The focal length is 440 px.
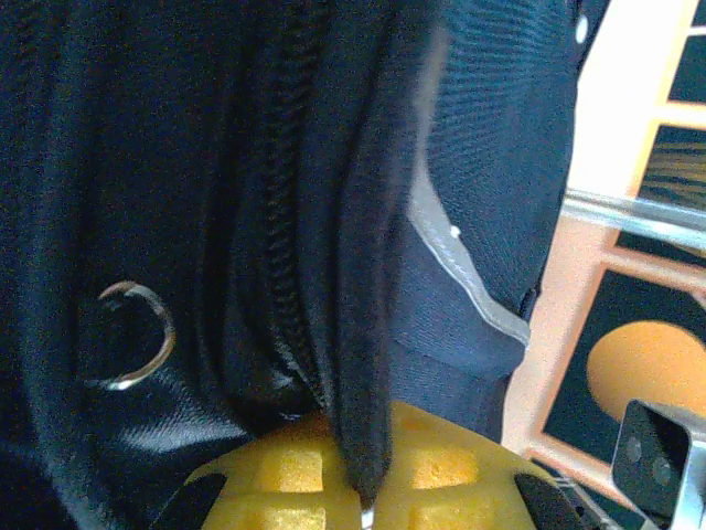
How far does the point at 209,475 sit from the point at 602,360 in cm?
80.5

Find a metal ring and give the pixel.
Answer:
(132, 337)

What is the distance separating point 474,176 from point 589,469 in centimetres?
73.6

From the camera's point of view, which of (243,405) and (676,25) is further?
(676,25)

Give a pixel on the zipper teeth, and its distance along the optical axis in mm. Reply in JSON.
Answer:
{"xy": [275, 243], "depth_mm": 81}

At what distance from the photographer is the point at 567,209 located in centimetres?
81.1

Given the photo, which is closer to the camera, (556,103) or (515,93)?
(515,93)

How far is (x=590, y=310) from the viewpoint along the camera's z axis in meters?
0.754

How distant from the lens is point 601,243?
78.0cm

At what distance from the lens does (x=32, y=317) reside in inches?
2.75

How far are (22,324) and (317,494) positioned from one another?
54 mm

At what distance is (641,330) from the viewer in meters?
0.716

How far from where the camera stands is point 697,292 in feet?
2.303

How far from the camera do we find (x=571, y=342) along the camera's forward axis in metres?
0.749

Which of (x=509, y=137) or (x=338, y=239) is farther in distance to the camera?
(x=509, y=137)

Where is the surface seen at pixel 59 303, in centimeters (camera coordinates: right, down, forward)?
(-4.8, 0.6, 7.1)

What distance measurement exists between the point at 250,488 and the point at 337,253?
0.134 ft

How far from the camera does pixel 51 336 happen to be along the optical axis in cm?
7.1

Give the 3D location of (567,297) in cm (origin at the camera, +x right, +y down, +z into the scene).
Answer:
(38.6, 5.3, 77.3)
